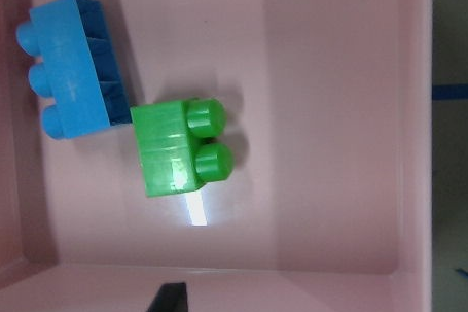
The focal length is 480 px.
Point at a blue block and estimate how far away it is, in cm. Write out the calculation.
Location: (65, 32)
Endpoints: (53, 2), (90, 132)
Span in pixels = sqrt((90 - 53)^2 + (132 - 2)^2) = 135 px
Actual span ≈ 9.4 cm
Distance from the camera = focal length * actual span / span in pixels = 480 * 9.4 / 135 = 33.4 cm
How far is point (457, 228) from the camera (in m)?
0.332
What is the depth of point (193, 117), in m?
0.322
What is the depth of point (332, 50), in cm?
33.4
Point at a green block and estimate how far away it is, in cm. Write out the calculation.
Location: (175, 130)
Endpoints: (176, 100), (191, 191)
Span in pixels = sqrt((191 - 176)^2 + (191 - 100)^2) = 92 px
Actual span ≈ 6.2 cm
Distance from the camera = focal length * actual span / span in pixels = 480 * 6.2 / 92 = 32.3 cm
